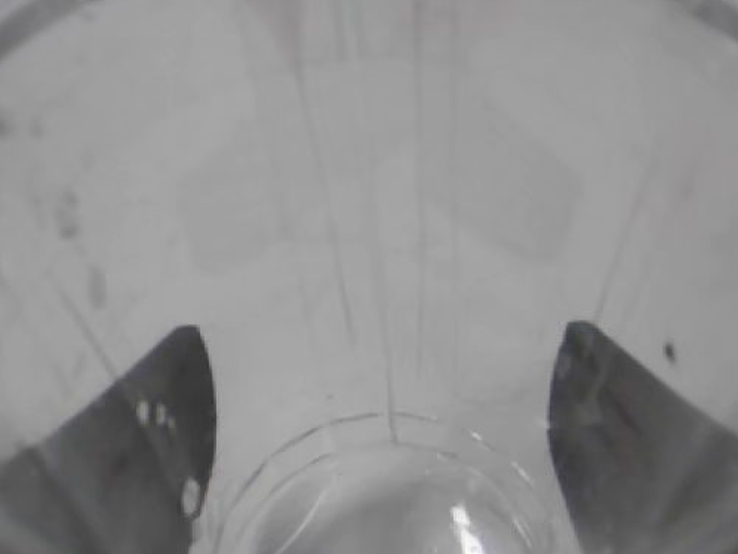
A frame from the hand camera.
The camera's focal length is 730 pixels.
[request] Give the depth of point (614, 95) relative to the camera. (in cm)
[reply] 19.1 centimeters.
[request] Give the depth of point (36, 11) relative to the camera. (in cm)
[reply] 23.2 centimeters.
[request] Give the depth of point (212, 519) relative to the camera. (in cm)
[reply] 14.1 centimeters.
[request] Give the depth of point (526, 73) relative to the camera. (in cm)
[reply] 19.8 centimeters.
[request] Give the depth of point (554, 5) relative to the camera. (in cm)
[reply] 21.4 centimeters.
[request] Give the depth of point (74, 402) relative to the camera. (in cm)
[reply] 14.7 centimeters.
